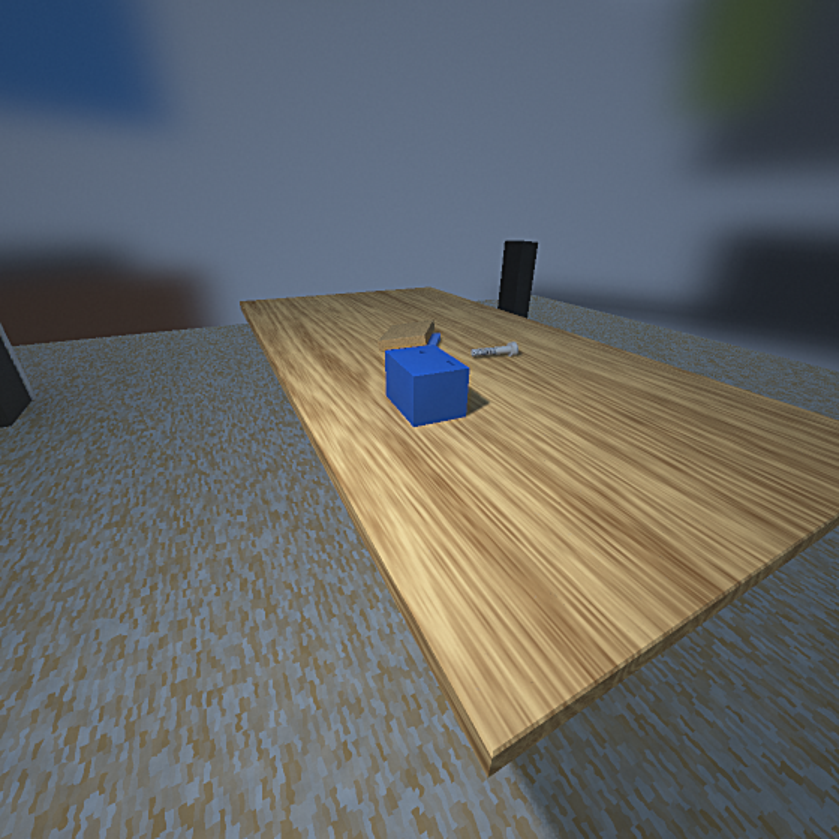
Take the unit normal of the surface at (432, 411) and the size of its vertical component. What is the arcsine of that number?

0°

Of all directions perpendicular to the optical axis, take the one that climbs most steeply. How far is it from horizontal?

62°

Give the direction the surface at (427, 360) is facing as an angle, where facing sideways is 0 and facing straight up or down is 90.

89°

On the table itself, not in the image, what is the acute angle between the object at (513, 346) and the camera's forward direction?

72°

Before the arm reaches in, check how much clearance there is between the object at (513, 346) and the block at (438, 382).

17 cm

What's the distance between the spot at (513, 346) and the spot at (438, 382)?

35 cm

